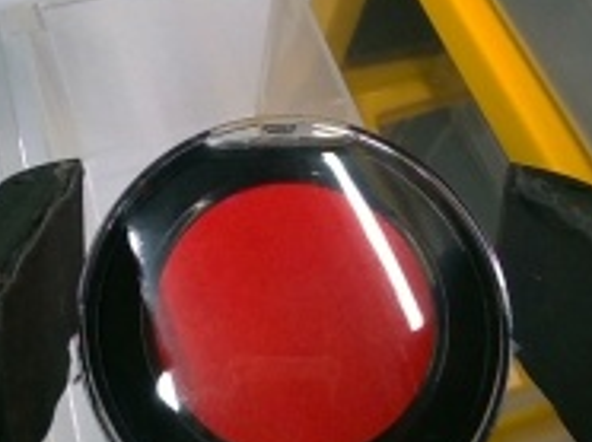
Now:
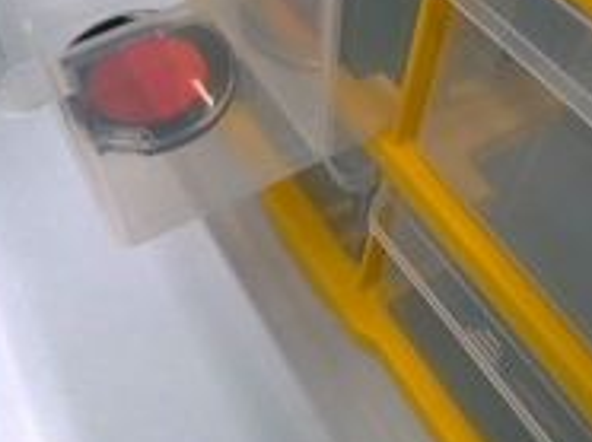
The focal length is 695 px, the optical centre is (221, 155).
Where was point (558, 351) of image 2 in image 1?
out of view
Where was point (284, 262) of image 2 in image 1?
hidden
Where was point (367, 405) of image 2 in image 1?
out of view
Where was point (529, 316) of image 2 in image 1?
out of view
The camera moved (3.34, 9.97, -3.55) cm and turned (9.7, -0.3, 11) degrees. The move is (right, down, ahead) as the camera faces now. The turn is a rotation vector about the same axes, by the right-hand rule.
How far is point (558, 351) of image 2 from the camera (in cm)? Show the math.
Match in image 1: out of view, so can't triangulate
Depth ≈ 17.7 cm
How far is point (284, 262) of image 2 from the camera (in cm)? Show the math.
Match in image 1: hidden, so can't triangulate
Depth ≈ 32.9 cm
